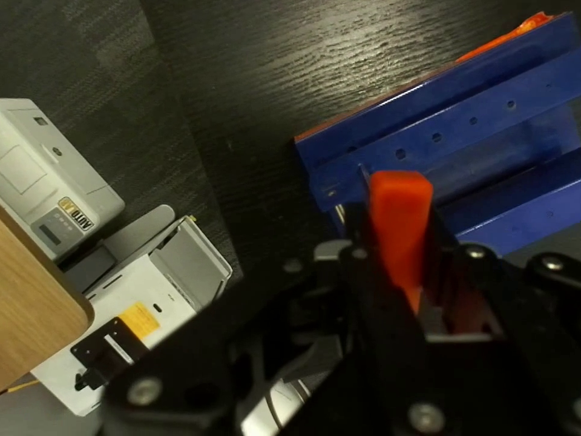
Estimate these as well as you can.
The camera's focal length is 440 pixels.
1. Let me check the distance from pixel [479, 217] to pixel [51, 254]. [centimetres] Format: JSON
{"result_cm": 116.9}
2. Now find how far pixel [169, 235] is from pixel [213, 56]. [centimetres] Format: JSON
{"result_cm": 96.0}
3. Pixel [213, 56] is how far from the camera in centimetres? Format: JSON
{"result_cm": 31.1}
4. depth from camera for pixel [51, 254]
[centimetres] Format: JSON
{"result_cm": 118.1}
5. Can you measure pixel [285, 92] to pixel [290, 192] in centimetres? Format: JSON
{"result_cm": 7.4}
